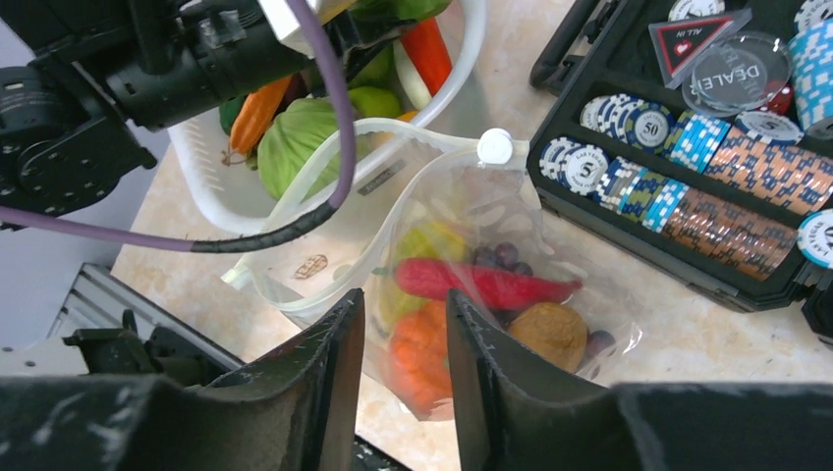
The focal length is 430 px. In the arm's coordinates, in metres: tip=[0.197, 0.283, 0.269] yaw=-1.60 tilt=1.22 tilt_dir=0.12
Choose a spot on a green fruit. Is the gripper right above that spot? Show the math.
Green fruit: at (374, 100)
Going straight down, the gripper lands at: (524, 346)
Offset right in the picture ≈ -0.114 m
Offset up in the picture ≈ 0.235 m
Picture right, in the arm's axes = (cos(yaw), sin(yaw)) = (cos(-1.60), sin(-1.60)) = (-0.029, -1.000)
Picture up, in the arm's axes = (-sin(yaw), cos(yaw)) = (1.000, -0.029)
Move = offset right · picture right + offset up · picture up = -0.114 · (-0.029, -1.000) + 0.235 · (1.000, -0.029) = (0.238, 0.107) m
Goal = tip + move = (0.197, 0.283) + (0.238, 0.107) = (0.435, 0.390) m
Distance to move = √(0.238² + 0.107²) = 0.261 m
Lined up (within 0.02 m)? 0.261 ≥ 0.02, so no
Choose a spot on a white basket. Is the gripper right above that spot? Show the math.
White basket: at (235, 203)
Going straight down, the gripper lands at: (524, 346)
Offset right in the picture ≈ -0.216 m
Offset up in the picture ≈ 0.118 m
Picture right, in the arm's axes = (cos(yaw), sin(yaw)) = (cos(-1.60), sin(-1.60)) = (-0.029, -1.000)
Picture up, in the arm's axes = (-sin(yaw), cos(yaw)) = (1.000, -0.029)
Move = offset right · picture right + offset up · picture up = -0.216 · (-0.029, -1.000) + 0.118 · (1.000, -0.029) = (0.124, 0.213) m
Goal = tip + move = (0.197, 0.283) + (0.124, 0.213) = (0.321, 0.496) m
Distance to move = √(0.124² + 0.213²) = 0.246 m
Lined up (within 0.02 m)? 0.246 ≥ 0.02, so no
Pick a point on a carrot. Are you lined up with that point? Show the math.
Carrot: at (423, 43)
Going straight down, the gripper lands at: (524, 346)
Offset right in the picture ≈ -0.050 m
Offset up in the picture ≈ 0.258 m
Picture right, in the arm's axes = (cos(yaw), sin(yaw)) = (cos(-1.60), sin(-1.60)) = (-0.029, -1.000)
Picture up, in the arm's axes = (-sin(yaw), cos(yaw)) = (1.000, -0.029)
Move = offset right · picture right + offset up · picture up = -0.050 · (-0.029, -1.000) + 0.258 · (1.000, -0.029) = (0.259, 0.043) m
Goal = tip + move = (0.197, 0.283) + (0.259, 0.043) = (0.456, 0.326) m
Distance to move = √(0.259² + 0.043²) = 0.263 m
Lined up (within 0.02 m)? 0.263 ≥ 0.02, so no
